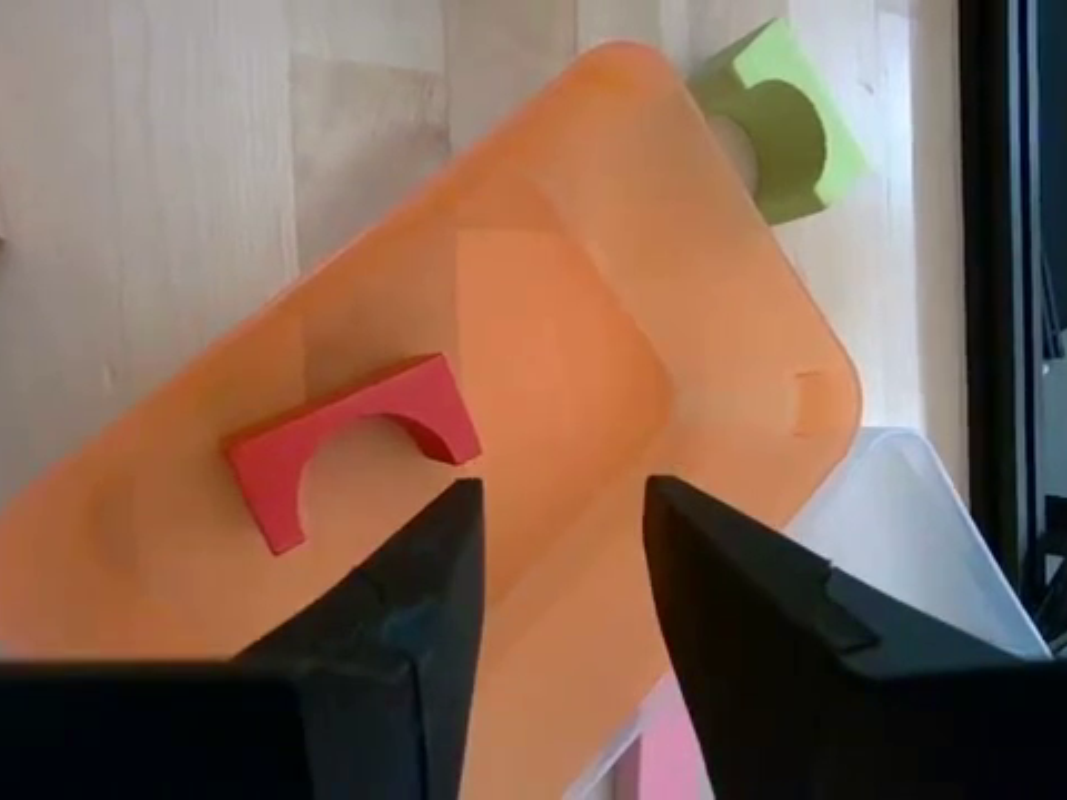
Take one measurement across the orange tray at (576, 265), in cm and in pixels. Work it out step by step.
Physical size: about 14.4 cm
Edge pixels: (287, 293), (621, 723)
Size in the image = sqrt((621 - 287)^2 + (723 - 293)^2) = 544 px
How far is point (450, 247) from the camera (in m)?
0.225
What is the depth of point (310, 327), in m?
0.208
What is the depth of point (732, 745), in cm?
7.7
